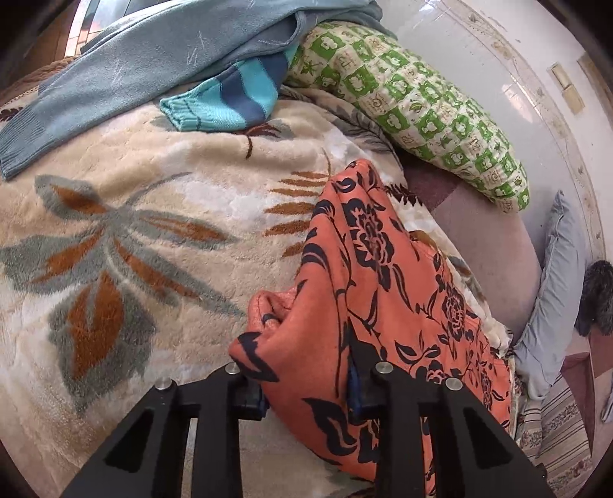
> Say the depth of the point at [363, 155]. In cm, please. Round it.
31 centimetres.
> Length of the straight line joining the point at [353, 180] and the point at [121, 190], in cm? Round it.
My estimate is 19 centimetres.
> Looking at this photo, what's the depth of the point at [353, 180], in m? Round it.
Looks like 0.20 metres.
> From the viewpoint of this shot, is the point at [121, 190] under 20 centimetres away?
Yes
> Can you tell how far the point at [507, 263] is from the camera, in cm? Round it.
Somewhere near 39 centimetres.
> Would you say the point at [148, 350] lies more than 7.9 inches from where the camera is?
No
